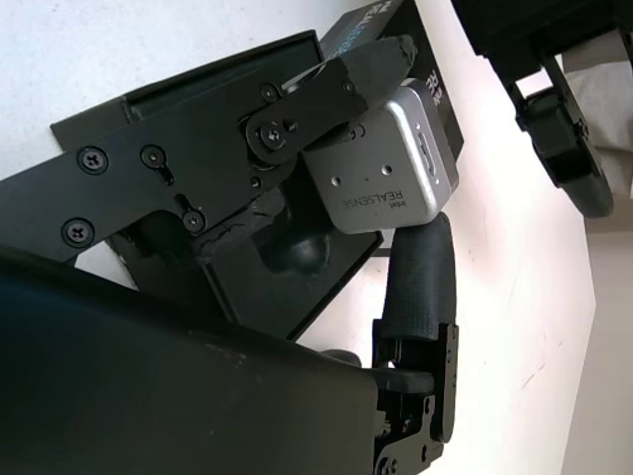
Question: Could you check which is nearer to the camera, the surface at (527, 296) or the box at (291, 275)? If it isn't there, say 'null'.
Answer: box at (291, 275)

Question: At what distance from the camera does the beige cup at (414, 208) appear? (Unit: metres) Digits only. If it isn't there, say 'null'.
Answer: null

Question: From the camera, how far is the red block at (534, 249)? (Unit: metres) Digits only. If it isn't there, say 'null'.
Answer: null

